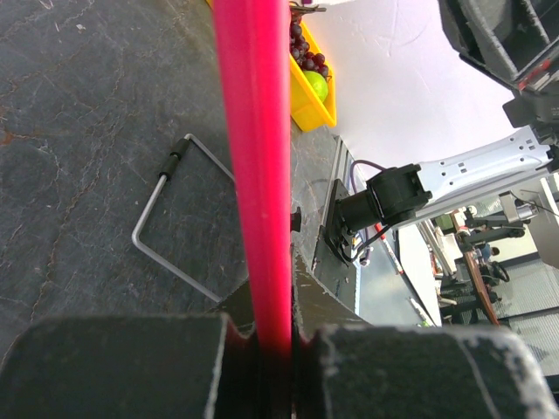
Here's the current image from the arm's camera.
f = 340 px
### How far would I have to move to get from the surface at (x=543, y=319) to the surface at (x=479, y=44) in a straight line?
4251mm.

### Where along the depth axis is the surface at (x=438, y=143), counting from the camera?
832mm.

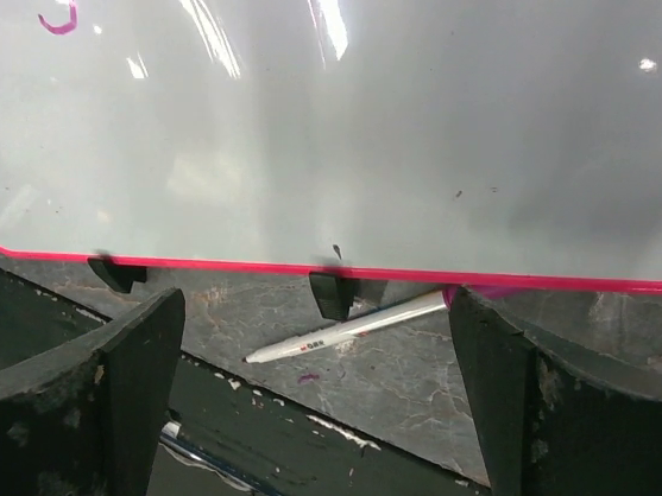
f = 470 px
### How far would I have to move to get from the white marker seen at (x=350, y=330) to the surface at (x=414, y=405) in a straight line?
50mm.

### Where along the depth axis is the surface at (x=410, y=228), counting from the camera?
181mm.

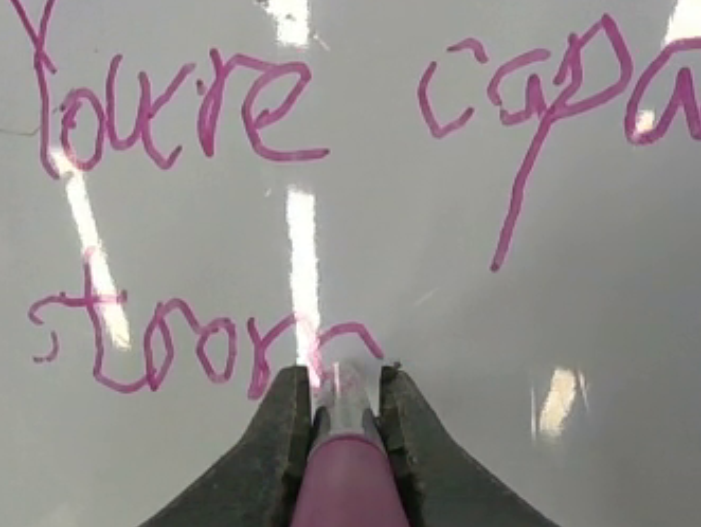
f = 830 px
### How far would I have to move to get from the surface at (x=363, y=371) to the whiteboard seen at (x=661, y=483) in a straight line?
80mm.

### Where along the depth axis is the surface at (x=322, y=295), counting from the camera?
223mm.

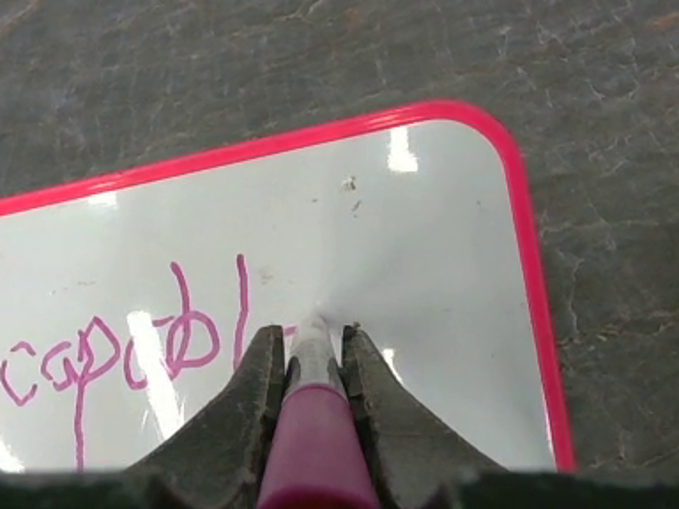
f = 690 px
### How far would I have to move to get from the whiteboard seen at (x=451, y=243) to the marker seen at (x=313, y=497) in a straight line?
148mm.

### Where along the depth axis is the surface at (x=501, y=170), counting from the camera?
206mm.

